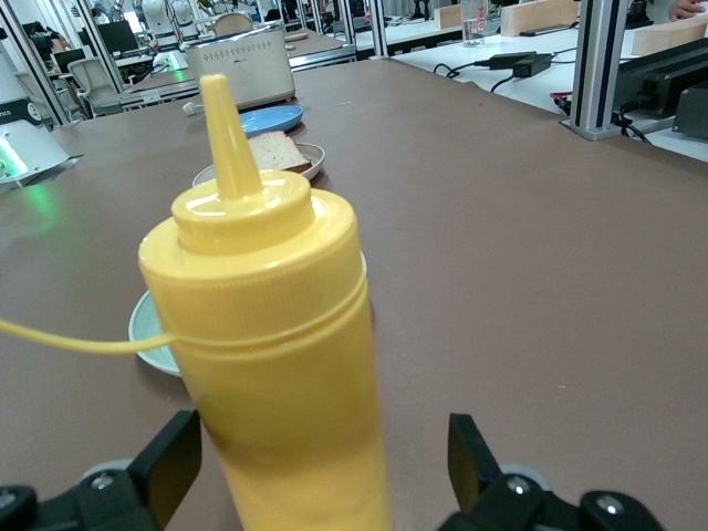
Is it the case that the surface at <551, 471> lies farther from the camera than the surface at <282, 102>? Write 1 for yes and 0 for no.
0
Tell me which of the surface at <322, 134> and the surface at <505, 41> is more distant from the lens.
the surface at <505, 41>
Estimate the extra distance from the camera to the surface at <476, 93> compared with the surface at <250, 156>. (in centimetres)
~78.4cm
How far back from the lens is the surface at <197, 301> in centimetres?
~10.1cm
How far is the surface at <322, 134> away from the surface at <197, 301> in centimetres?
~76.3cm
